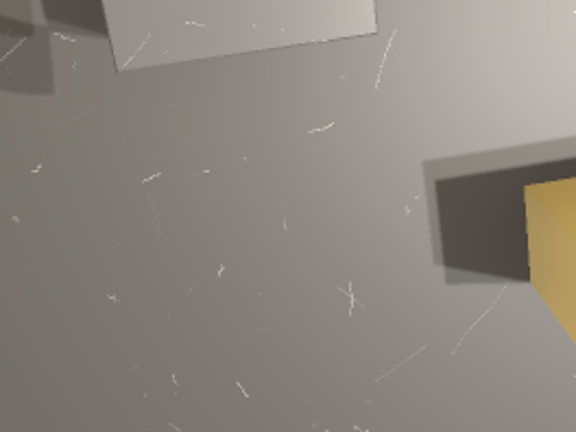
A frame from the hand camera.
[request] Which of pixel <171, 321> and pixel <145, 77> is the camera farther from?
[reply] Pixel <171, 321>.
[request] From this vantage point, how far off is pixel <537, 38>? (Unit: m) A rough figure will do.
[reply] 0.26 m.
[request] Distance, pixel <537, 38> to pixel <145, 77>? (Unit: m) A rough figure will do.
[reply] 0.14 m.
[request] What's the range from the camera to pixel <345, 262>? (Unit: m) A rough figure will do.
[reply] 0.30 m.
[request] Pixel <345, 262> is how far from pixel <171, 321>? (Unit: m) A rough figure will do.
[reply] 0.08 m.
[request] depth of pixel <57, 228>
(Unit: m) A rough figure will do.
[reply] 0.29 m.
